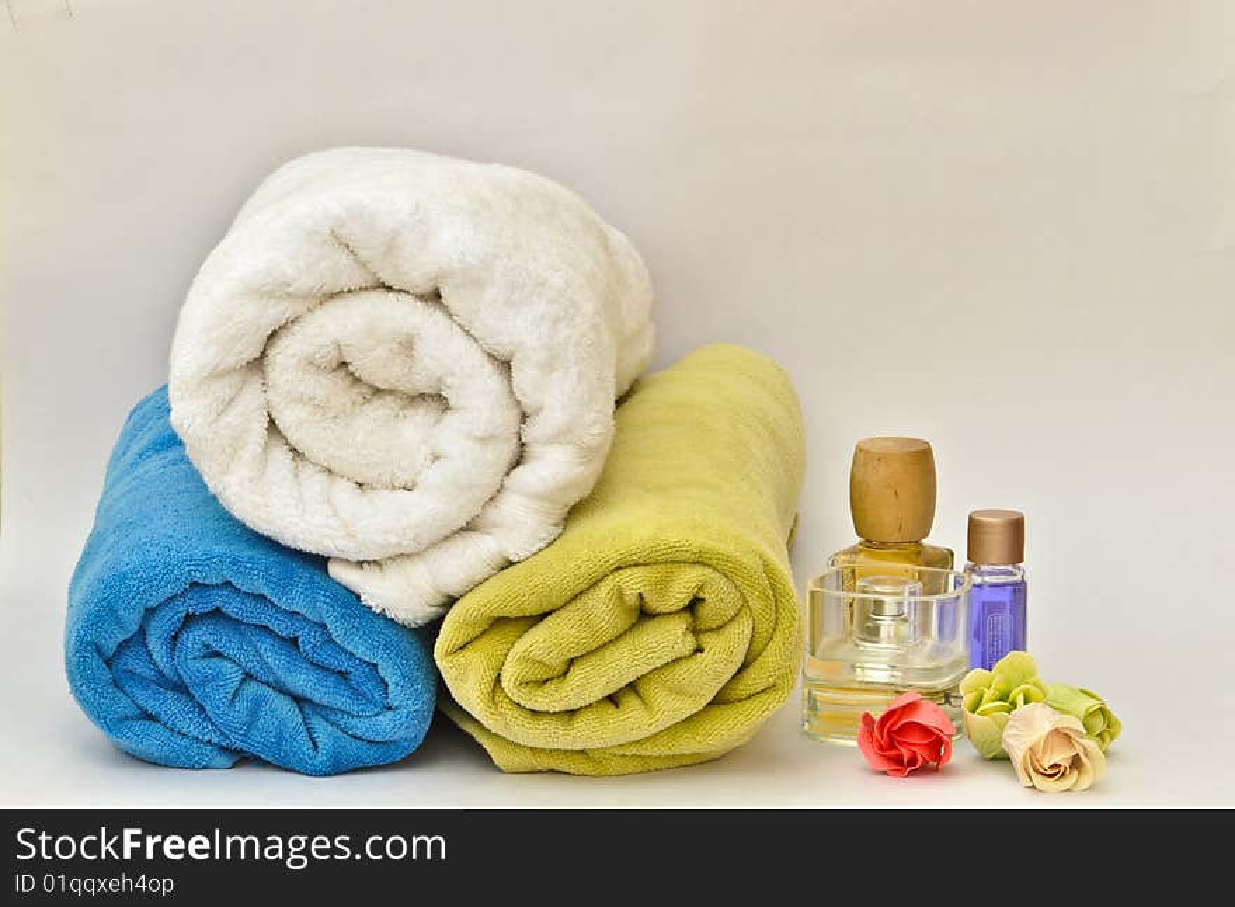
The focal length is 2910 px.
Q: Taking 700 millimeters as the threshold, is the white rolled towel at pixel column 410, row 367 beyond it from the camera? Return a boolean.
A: true
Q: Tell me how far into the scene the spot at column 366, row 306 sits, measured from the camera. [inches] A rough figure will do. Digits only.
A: 43
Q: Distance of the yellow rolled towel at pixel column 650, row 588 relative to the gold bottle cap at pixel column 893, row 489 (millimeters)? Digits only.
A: 147
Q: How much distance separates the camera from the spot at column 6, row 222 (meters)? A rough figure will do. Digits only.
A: 1.45
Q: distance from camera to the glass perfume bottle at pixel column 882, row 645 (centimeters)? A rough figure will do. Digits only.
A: 115
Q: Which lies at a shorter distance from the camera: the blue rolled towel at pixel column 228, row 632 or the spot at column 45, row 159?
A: blue rolled towel at pixel column 228, row 632
